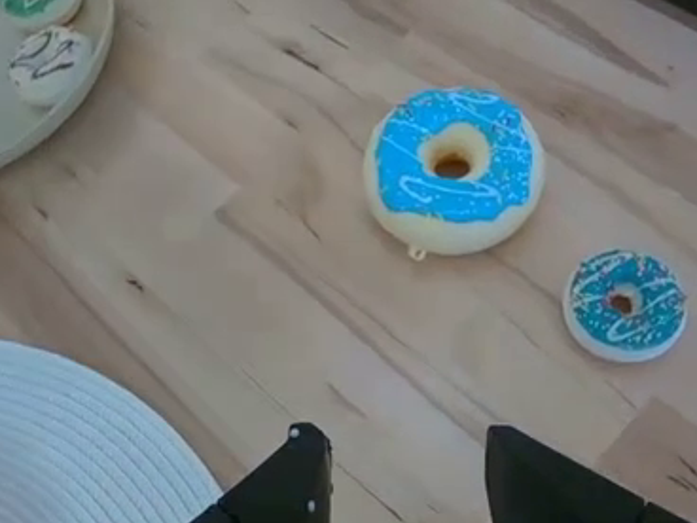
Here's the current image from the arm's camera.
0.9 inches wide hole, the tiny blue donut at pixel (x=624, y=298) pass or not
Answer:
no
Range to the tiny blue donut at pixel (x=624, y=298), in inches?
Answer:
10.1 inches, roughly.
